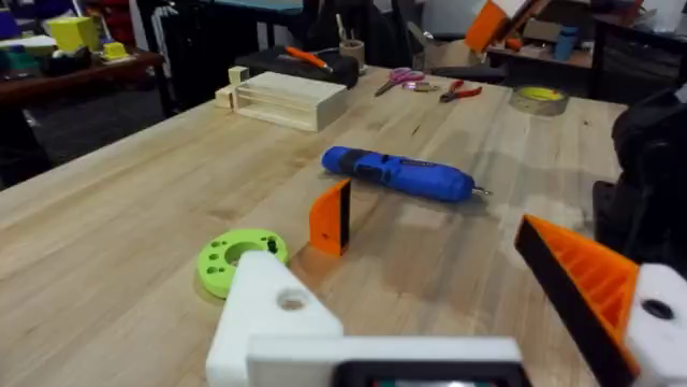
**longest dimension the blue screwdriver
(A) 81 mm
(B) 383 mm
(C) 136 mm
(D) 228 mm**
D

**Estimate the blue screwdriver's real width, not how big it looks in the image.
(A) 43 mm
(B) 20 mm**
A

**Checking: how far is the blue screwdriver from my camera right now?
(A) 488 mm
(B) 965 mm
(C) 1910 mm**
A

